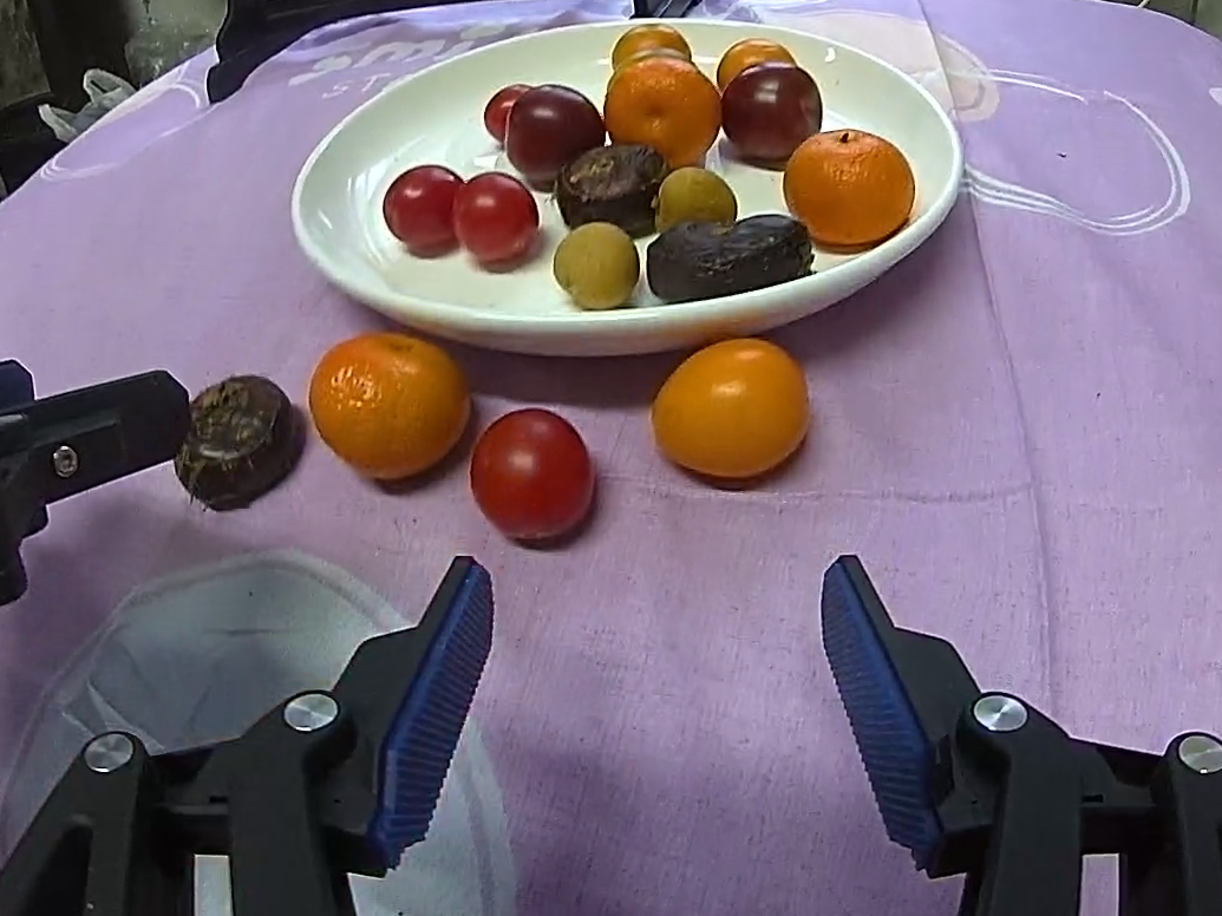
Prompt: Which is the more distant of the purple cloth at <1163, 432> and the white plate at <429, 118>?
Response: the white plate

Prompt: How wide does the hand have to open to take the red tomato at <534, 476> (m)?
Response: 0.029 m

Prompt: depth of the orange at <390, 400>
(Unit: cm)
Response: 17.2 cm

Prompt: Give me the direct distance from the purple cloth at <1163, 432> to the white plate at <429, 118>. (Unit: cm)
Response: 32.8 cm

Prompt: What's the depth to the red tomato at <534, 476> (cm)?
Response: 16.5 cm

